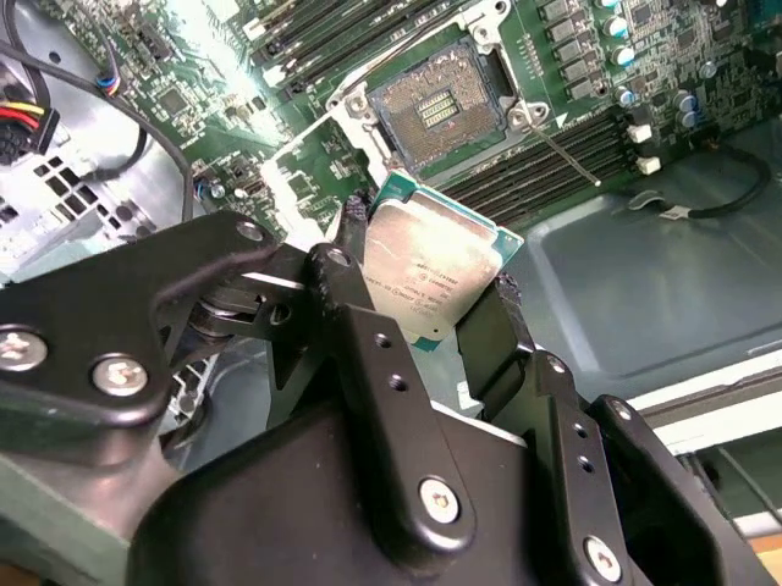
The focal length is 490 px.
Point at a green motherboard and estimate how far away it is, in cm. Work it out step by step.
Position in the image: (295, 103)
Opposite edges: (148, 117), (765, 117)
Apparent span = 765 - 148 = 617 px
Physical span ≈ 33.3 cm
Depth = focal length * physical span / apparent span = 490 * 33.3 / 617 = 26.4 cm
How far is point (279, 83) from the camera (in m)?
0.236
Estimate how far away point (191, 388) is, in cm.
30.2
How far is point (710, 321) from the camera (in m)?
0.193
